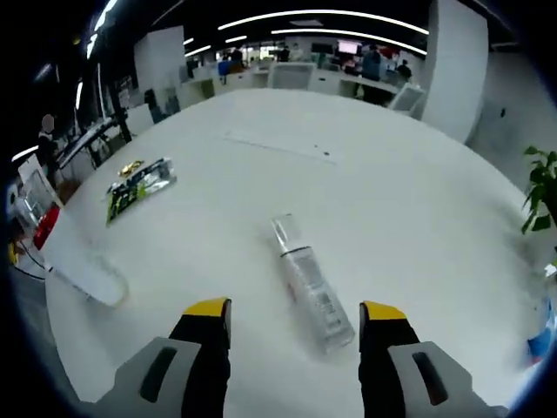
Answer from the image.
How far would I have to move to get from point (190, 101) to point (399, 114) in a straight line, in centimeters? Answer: 370.9 cm
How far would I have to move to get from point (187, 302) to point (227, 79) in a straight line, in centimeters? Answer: 289.2 cm
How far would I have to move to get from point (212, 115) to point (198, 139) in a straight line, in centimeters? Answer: 20.2 cm
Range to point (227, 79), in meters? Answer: 2.007 m
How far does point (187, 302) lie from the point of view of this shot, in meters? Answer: 0.137 m
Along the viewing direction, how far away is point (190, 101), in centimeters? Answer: 271.2 cm
